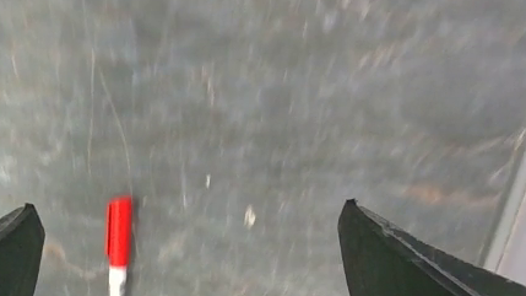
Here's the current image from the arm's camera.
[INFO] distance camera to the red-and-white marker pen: 31.4 centimetres
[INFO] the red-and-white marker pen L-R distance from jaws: left 4.5 centimetres
